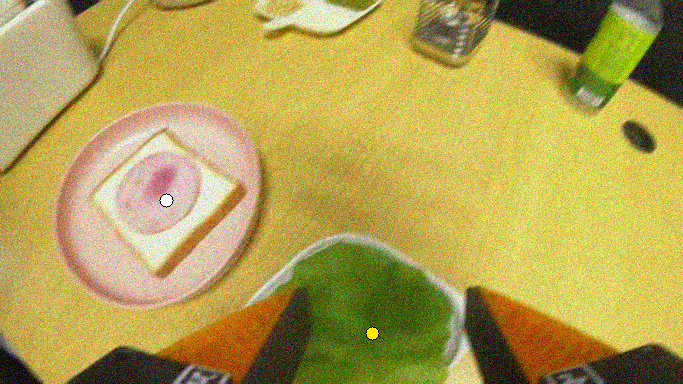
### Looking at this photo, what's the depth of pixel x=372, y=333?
21 cm.

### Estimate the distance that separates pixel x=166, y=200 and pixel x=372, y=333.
18 cm.

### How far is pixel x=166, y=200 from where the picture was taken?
25 cm.

